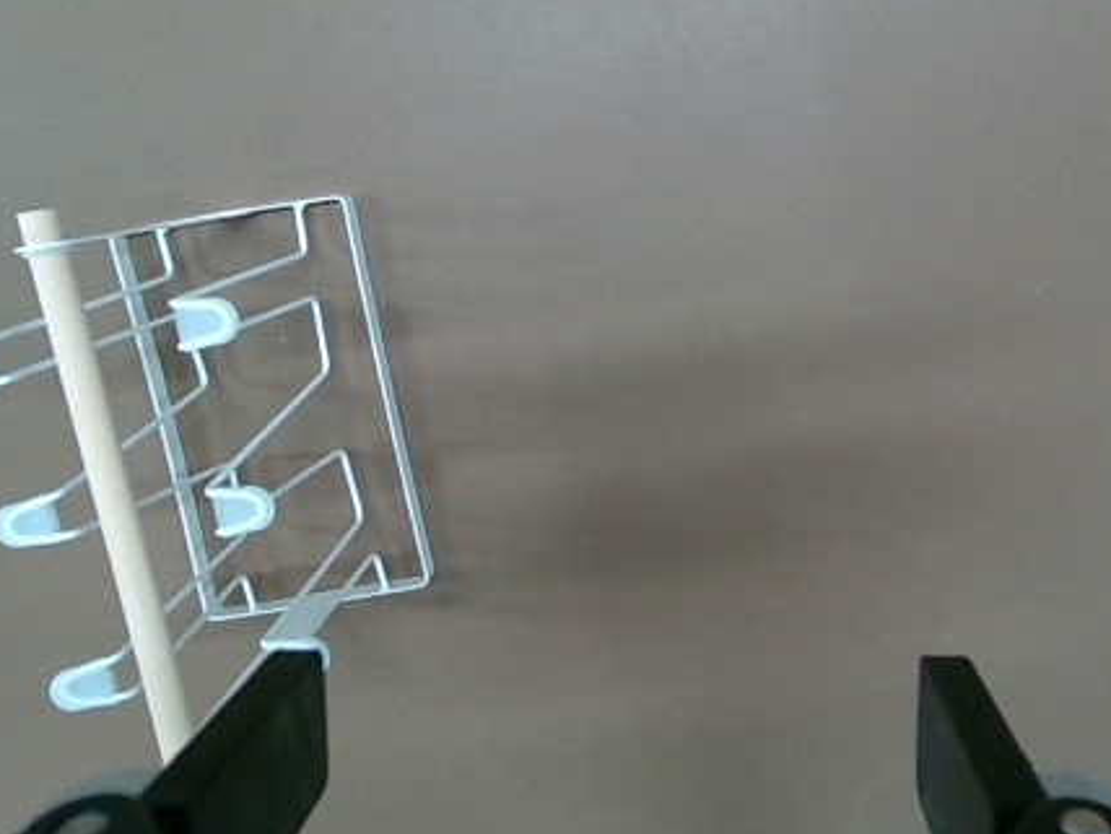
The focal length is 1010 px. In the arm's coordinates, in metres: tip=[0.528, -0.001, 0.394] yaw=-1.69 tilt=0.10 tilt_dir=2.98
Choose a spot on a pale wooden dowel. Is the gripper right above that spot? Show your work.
Pale wooden dowel: pixel (40, 227)
Spot straight below the gripper: (674, 270)
Offset right in the image ≈ -0.234 m
Offset up in the image ≈ 0.052 m
Image right, in the arm's axes = (cos(yaw), sin(yaw)) = (cos(-1.69), sin(-1.69)) = (-0.119, -0.993)
Image up, in the arm's axes = (-sin(yaw), cos(yaw)) = (0.993, -0.119)
Move = offset right × image right + offset up × image up = -0.234 × (-0.119, -0.993) + 0.052 × (0.993, -0.119) = (0.079, 0.226) m
Target = tip + move = (0.528, -0.001) + (0.079, 0.226) = (0.607, 0.225) m
Length of the move = √(0.079² + 0.226²) = 0.239 m
Lined up (within 0.02 m)? 0.239 ≥ 0.02, so no
